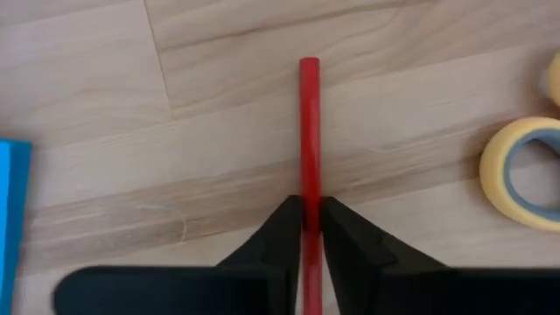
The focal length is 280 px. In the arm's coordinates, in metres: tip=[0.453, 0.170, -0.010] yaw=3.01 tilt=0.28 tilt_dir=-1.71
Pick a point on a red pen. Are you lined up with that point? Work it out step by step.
Red pen: at (308, 131)
Where the gripper would land: (309, 207)
Offset right in the picture ≈ -0.002 m
Offset up in the picture ≈ 0.029 m
Picture right, in the arm's axes = (cos(yaw), sin(yaw)) = (cos(3.01), sin(3.01)) = (-0.991, 0.131)
Picture up, in the arm's axes = (-sin(yaw), cos(yaw)) = (-0.131, -0.991)
Move = offset right × picture right + offset up × picture up = -0.002 × (-0.991, 0.131) + 0.029 × (-0.131, -0.991) = (-0.002, -0.029) m
New position = tip + move = (0.453, 0.170) + (-0.002, -0.029) = (0.451, 0.141) m
Distance to move = √((-0.002)² + (-0.029)²) = 0.029 m
Lined up (within 0.02 m)? 0.029 ≥ 0.02, so no
